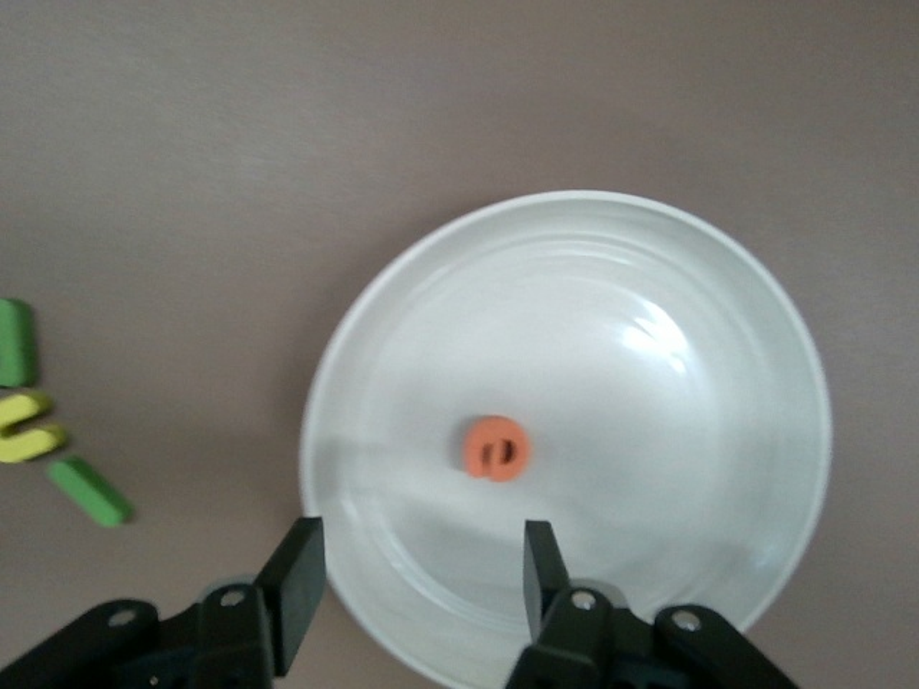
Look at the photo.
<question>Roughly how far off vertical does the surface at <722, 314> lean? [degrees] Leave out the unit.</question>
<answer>60</answer>
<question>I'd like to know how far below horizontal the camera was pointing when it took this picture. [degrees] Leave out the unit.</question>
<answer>82</answer>
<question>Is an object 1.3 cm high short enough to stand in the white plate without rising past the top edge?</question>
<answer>Yep</answer>
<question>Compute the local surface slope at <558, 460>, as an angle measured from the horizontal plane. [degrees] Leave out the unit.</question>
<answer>1</answer>
